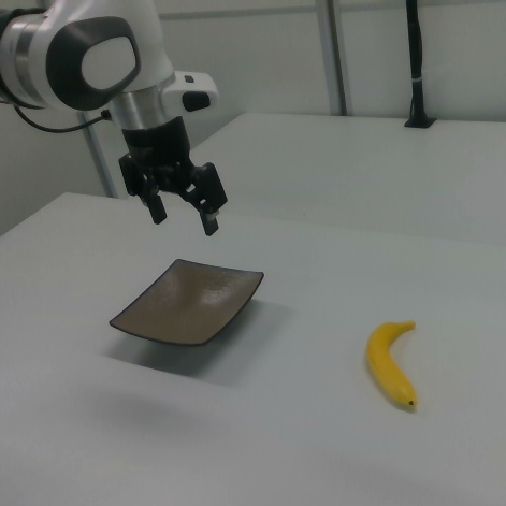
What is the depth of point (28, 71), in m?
0.650
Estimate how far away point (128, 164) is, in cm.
86.8
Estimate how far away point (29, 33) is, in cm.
64.8
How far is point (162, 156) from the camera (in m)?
0.802
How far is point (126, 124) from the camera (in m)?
0.771
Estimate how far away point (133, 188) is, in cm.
89.3
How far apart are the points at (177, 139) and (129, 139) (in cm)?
5.7
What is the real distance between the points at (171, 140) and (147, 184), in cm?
9.4
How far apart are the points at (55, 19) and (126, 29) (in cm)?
7.0
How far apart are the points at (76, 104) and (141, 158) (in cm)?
14.3
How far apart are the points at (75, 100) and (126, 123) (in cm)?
10.8
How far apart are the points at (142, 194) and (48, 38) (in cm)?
28.8
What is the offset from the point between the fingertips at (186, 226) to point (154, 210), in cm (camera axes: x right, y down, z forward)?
-4.5, -2.2, 0.0
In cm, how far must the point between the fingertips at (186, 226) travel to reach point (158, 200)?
5.4
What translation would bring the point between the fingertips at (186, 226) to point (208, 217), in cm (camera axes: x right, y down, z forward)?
4.0, -0.9, -4.6
